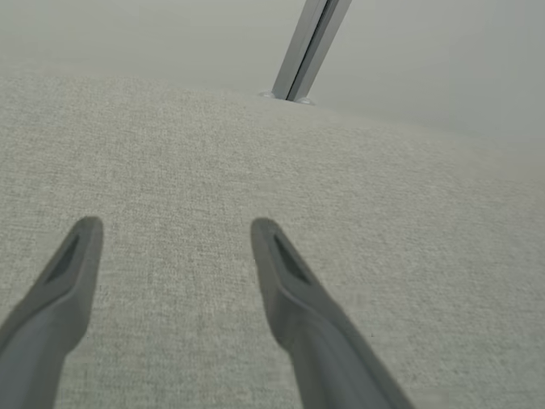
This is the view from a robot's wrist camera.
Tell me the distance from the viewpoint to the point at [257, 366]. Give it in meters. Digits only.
0.149
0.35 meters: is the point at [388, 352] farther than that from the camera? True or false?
False.
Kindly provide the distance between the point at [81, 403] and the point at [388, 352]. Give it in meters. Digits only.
0.122
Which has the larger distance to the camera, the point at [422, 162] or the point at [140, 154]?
point at [422, 162]
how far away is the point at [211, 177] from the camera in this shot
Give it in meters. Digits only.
0.226
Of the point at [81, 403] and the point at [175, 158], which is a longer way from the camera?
point at [175, 158]
